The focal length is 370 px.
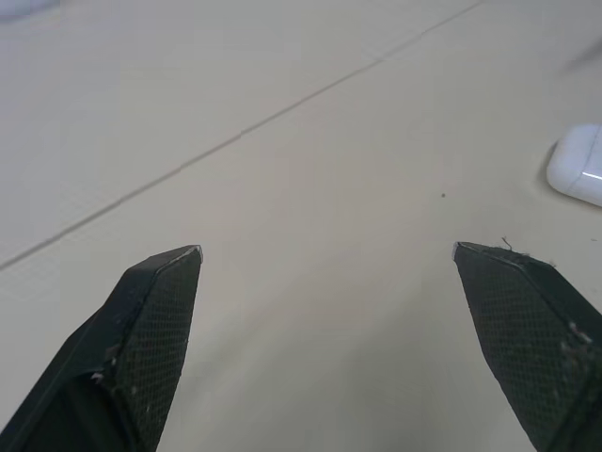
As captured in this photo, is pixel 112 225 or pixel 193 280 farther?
pixel 112 225

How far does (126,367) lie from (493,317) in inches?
2.91

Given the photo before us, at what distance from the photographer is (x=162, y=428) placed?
7.2 centimetres

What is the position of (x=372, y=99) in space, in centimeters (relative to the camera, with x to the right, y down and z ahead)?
(5.4, -9.7, 28.3)

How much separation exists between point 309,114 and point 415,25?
0.520ft

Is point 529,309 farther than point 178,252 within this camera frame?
No

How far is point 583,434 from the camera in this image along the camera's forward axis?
0.059 m

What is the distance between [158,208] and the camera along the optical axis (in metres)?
0.237

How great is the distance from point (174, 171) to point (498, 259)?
224 millimetres

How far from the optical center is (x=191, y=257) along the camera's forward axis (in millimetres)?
92

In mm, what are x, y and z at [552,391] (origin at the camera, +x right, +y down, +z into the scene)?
(43, 28, 63)

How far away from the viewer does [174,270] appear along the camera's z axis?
0.081 meters

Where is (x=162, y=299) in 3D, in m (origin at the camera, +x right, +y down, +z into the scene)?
(-0.027, 0.014, 0.073)

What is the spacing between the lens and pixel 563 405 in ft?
0.199

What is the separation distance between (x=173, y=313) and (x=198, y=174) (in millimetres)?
186

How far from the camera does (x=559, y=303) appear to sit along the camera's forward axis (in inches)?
2.53

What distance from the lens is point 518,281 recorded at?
7.2cm

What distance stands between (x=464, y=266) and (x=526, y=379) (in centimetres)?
3.3

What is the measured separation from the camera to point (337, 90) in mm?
294

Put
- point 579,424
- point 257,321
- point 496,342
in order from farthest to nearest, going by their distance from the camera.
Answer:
point 257,321 > point 496,342 > point 579,424

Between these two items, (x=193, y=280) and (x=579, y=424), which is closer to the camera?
(x=579, y=424)

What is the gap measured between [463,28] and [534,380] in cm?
35.5

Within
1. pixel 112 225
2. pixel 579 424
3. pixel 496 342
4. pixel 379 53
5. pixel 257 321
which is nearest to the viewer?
pixel 579 424
